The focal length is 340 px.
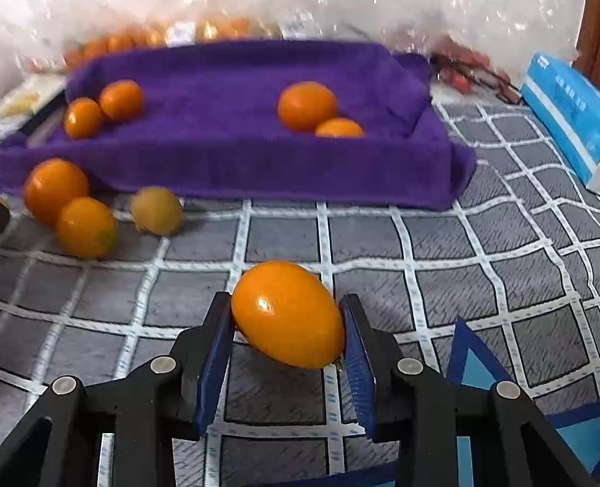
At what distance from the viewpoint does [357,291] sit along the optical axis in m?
0.15

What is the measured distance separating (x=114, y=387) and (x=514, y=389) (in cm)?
9.7

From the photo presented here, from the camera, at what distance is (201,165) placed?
0.18 metres

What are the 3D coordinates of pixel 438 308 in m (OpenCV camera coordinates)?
(0.063, 0.031, 0.144)

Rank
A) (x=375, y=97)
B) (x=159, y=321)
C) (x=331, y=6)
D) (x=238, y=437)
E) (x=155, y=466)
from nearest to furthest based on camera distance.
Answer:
(x=155, y=466), (x=238, y=437), (x=159, y=321), (x=375, y=97), (x=331, y=6)

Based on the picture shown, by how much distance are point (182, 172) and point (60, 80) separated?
39.1cm

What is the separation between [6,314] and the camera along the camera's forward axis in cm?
12.7

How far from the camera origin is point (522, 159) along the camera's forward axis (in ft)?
0.72

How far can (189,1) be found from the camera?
36.2cm

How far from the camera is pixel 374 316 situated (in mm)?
142

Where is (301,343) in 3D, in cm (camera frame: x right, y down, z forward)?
(0.1, 3.1, 10.0)

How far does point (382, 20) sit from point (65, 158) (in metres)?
0.34

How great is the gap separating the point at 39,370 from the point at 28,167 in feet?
0.49

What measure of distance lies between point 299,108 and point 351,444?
0.20 meters

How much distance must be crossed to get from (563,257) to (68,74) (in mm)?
606

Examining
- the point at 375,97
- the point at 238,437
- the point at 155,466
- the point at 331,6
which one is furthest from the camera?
the point at 331,6

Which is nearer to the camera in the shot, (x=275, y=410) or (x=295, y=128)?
(x=275, y=410)

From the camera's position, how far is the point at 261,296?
0.10 m

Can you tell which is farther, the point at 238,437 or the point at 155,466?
the point at 238,437

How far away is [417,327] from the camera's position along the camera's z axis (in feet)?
0.45

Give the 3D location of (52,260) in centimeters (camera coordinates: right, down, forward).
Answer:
(-14.2, 1.3, 15.6)

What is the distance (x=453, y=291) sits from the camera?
0.15 m

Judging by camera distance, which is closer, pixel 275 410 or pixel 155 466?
pixel 155 466
